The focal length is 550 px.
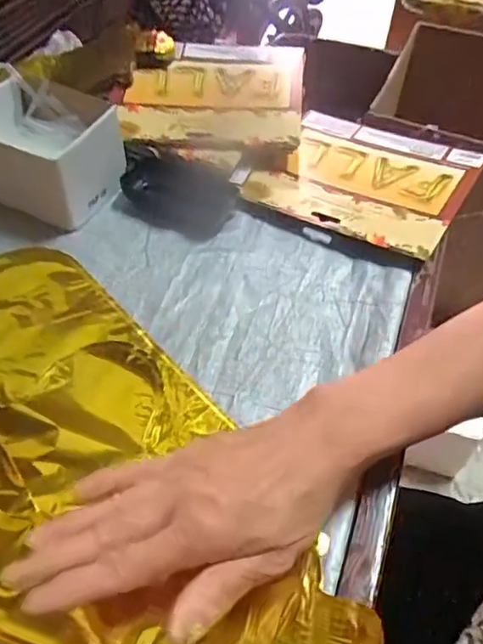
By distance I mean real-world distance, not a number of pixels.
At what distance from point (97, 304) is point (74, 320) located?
0.077 ft

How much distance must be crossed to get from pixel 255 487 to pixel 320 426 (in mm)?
49

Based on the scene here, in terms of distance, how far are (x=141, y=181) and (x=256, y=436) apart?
0.314 m

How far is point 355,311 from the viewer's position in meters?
0.439

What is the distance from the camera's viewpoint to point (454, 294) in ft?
3.413

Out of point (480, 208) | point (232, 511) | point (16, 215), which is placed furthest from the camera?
point (480, 208)

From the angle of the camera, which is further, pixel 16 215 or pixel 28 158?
pixel 16 215

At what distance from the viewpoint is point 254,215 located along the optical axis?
0.510 m

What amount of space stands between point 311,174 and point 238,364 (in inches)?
8.51

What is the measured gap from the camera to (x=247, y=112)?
1.786ft

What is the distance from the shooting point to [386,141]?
0.557m

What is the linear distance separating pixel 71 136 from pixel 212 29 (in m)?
0.810

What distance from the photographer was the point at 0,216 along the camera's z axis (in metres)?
0.514

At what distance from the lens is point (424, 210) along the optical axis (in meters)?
0.483

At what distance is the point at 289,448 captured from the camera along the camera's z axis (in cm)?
29.6

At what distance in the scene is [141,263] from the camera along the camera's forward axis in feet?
1.575

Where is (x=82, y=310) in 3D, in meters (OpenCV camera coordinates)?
(-0.128, -0.009, 0.440)

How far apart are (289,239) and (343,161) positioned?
0.108 metres

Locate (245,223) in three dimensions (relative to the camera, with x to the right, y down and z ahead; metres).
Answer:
(0.004, -0.090, 0.505)

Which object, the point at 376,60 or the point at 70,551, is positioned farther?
the point at 376,60

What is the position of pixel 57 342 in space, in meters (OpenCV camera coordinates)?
(-0.142, 0.016, 0.420)

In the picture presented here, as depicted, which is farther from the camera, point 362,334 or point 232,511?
point 362,334

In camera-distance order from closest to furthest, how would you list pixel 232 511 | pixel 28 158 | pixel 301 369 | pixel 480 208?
pixel 232 511, pixel 301 369, pixel 28 158, pixel 480 208
